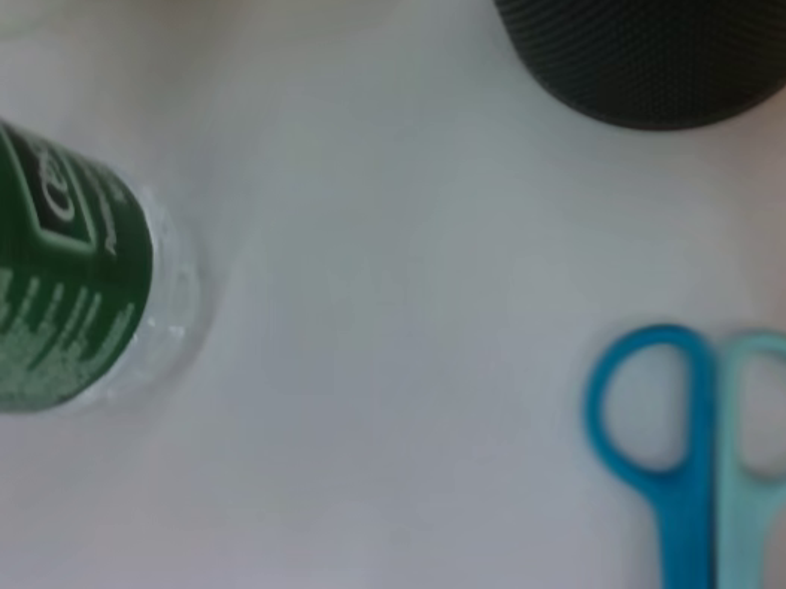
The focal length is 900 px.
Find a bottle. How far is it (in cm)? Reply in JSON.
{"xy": [97, 264], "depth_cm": 17.7}
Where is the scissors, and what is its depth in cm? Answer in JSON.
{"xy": [718, 510], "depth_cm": 18.5}
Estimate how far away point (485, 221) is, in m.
0.212
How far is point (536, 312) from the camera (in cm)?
20.5
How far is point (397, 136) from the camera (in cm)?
22.1
